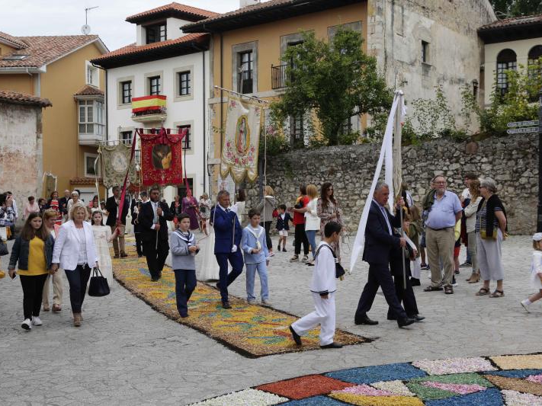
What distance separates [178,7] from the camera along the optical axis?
1511 inches

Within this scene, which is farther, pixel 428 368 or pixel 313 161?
pixel 313 161

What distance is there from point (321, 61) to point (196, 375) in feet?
64.2

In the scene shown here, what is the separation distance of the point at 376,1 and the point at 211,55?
1037cm

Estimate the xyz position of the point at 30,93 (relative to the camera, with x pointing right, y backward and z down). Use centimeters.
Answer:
(-1522, -4137, -696)

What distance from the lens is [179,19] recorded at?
38.5 metres

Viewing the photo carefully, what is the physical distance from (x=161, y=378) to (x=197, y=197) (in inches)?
1190

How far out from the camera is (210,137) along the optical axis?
115ft

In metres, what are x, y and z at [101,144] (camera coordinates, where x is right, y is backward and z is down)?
(-6.49, -24.92, -2.24)

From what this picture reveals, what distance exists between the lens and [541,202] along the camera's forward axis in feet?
57.4

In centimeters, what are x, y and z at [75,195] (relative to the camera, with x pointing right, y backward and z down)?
(-494, -1652, -19)

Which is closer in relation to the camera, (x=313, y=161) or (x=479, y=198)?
(x=479, y=198)

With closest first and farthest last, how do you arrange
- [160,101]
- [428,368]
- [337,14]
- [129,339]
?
[428,368] < [129,339] < [337,14] < [160,101]

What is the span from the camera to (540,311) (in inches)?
333

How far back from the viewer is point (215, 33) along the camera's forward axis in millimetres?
34474

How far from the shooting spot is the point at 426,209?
11284mm

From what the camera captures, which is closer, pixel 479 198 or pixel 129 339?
pixel 129 339

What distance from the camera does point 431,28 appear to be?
30768 millimetres

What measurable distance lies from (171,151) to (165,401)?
1237cm

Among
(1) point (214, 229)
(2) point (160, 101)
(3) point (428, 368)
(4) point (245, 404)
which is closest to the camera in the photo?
(4) point (245, 404)

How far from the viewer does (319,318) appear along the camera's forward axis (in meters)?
6.84

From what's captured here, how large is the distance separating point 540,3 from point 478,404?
40884mm

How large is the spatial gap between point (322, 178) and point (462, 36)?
563 inches
